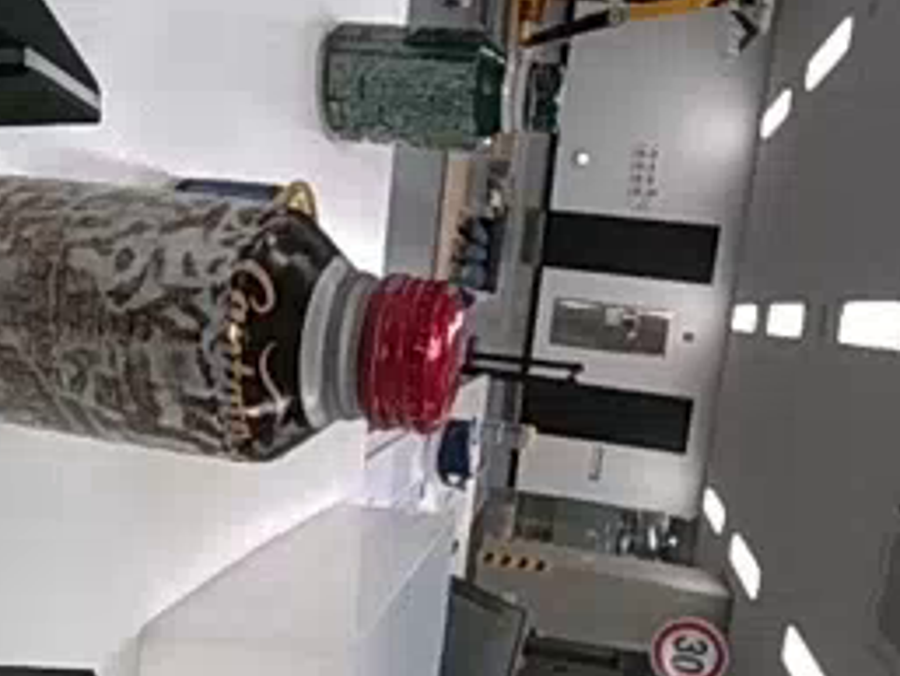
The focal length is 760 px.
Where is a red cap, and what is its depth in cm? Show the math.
Position in the image: (414, 345)
Opposite edges: (400, 426), (424, 280)
Apparent size = √((424 - 400)² + (426 - 280)²) = 148 px
Real size ≈ 3.3 cm
Distance = focal length · real size / apparent size = 760 · 3.3 / 148 = 16.9 cm
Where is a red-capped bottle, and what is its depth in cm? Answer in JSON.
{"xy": [159, 320], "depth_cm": 15.8}
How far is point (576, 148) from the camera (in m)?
10.65
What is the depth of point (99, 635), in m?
0.29
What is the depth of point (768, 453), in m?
7.39
